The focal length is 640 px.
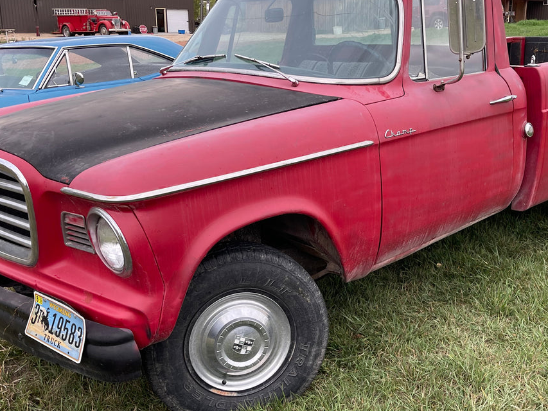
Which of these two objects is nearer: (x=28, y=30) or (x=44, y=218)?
(x=44, y=218)

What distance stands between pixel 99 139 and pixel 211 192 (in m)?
0.57

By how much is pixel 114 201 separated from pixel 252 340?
3.02ft

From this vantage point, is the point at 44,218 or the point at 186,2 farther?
the point at 186,2

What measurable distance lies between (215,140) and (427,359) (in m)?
1.59

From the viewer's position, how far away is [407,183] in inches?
128

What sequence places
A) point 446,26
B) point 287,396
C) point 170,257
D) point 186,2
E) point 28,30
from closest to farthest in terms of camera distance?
point 170,257
point 287,396
point 446,26
point 28,30
point 186,2

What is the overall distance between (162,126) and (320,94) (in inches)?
32.7

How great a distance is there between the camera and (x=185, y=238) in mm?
2533

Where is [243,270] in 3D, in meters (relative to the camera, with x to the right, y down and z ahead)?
(-0.13, 0.28, 2.76)

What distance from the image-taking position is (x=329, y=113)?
9.83ft

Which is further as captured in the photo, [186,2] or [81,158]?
[186,2]

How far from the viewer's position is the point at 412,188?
10.7 feet

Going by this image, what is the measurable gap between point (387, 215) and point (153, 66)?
15.9ft

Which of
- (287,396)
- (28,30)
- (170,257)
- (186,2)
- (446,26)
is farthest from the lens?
(186,2)

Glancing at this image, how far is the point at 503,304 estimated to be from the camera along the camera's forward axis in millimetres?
3730

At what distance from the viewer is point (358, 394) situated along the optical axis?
2.99m

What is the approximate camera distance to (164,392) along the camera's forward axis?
2.73 metres

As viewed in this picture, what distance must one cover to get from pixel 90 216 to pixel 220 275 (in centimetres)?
57

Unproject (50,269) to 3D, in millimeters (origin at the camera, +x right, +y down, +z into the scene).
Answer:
(-923, 269, 2726)

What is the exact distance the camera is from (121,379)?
246 centimetres

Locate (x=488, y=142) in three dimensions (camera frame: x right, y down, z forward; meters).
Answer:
(1.24, -0.36, 3.65)

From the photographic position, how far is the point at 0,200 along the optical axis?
9.50 feet
